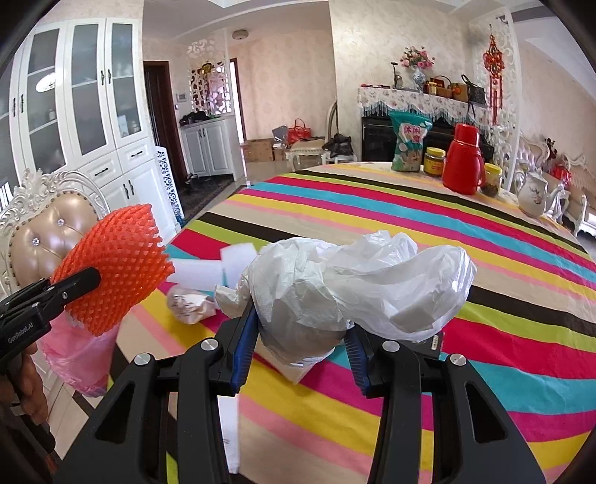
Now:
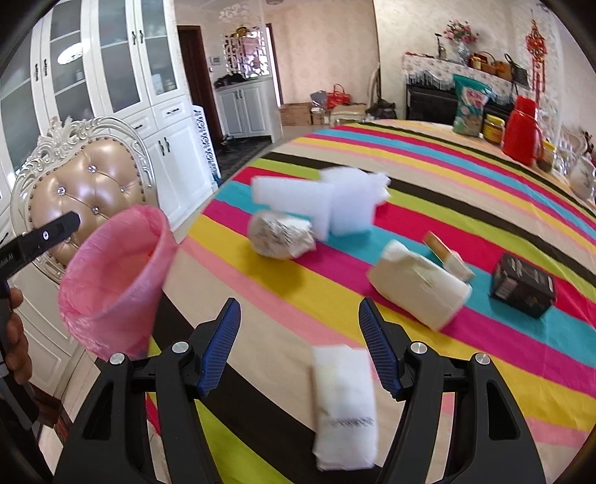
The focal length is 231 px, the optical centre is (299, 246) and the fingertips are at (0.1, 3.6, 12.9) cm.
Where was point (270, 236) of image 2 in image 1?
[178, 308]
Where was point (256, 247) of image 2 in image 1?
[174, 313]
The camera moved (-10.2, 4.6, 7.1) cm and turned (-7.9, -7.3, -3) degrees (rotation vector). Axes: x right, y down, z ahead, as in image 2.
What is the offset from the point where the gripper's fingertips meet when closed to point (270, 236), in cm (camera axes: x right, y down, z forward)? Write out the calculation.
Match in image 1: (178, 308)
Lens distortion: too large to triangulate
Estimated depth ≈ 22.8 cm
Right of the camera = (x - centre x) * depth / focal length = (270 - 299) * 22.8 / 231 = -2.9 cm
Down from the camera = (y - centre y) * depth / focal length = (236 - 246) * 22.8 / 231 = -1.0 cm
From the fingertips = (right, down, depth) - fingertips = (-2.9, -1.0, 22.8) - (0.1, 3.6, 12.9) = (-3.0, -4.6, 9.9) cm
Between the fingers? no
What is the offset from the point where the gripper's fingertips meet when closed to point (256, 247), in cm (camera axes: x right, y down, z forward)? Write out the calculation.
Match in image 1: (174, 313)
Lens distortion: too large to triangulate
Estimated depth ≈ 25.1 cm
Right of the camera = (x - centre x) * depth / focal length = (256 - 299) * 25.1 / 231 = -4.7 cm
Down from the camera = (y - centre y) * depth / focal length = (247 - 246) * 25.1 / 231 = 0.1 cm
From the fingertips = (right, down, depth) - fingertips = (-4.7, 0.1, 25.1) - (0.1, 3.6, 12.9) = (-4.8, -3.5, 12.2) cm
Between the fingers? no
